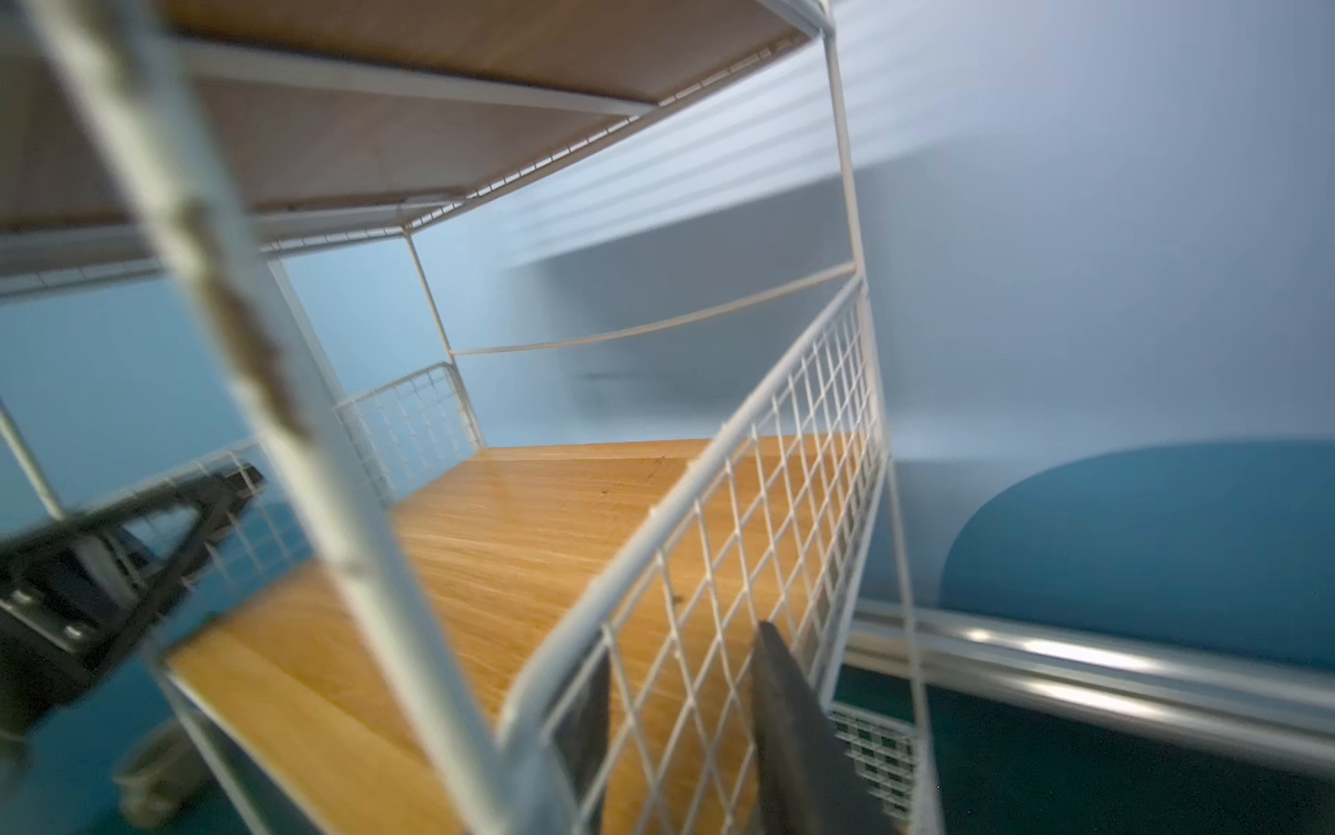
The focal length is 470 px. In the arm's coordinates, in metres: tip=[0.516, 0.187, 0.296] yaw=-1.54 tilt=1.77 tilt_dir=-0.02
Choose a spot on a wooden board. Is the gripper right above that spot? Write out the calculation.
Wooden board: at (516, 529)
Going straight down, the gripper lands at: (667, 652)
Offset right in the picture: about -0.089 m
Offset up in the picture: about 0.139 m
Picture right, in the arm's axes = (cos(yaw), sin(yaw)) = (cos(-1.54), sin(-1.54)) = (0.031, -1.000)
Picture up, in the arm's axes = (-sin(yaw), cos(yaw)) = (1.000, 0.031)
Move = offset right * picture right + offset up * picture up = -0.089 * (0.031, -1.000) + 0.139 * (1.000, 0.031) = (0.136, 0.093) m
New position = tip + move = (0.516, 0.187) + (0.136, 0.093) = (0.652, 0.280) m
Length of the move = sqrt(0.136^2 + 0.093^2) = 0.165 m
Lined up (within 0.02 m)? 0.165 >= 0.02, so no
